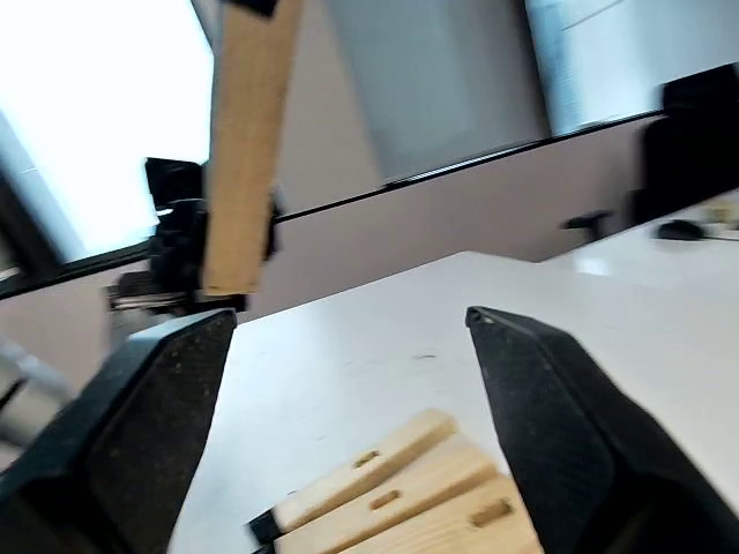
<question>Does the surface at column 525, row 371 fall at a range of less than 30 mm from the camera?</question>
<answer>No</answer>
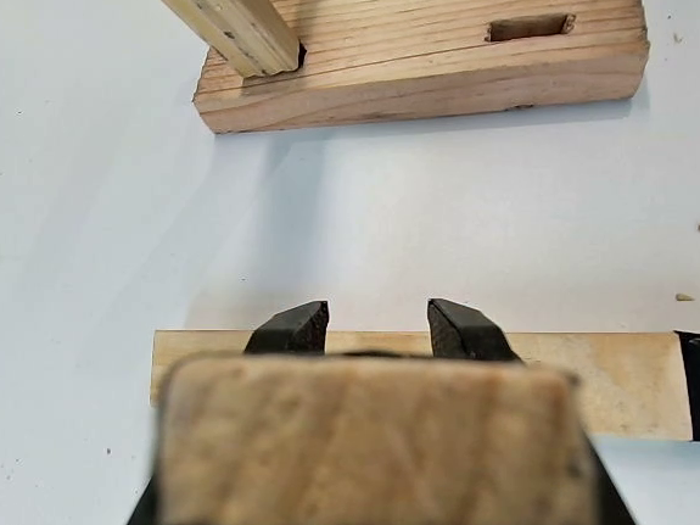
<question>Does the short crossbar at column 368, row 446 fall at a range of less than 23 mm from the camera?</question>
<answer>No</answer>
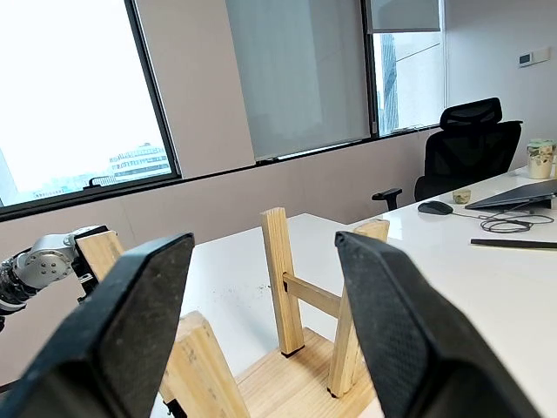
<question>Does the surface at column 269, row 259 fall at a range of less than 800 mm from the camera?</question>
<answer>Yes</answer>
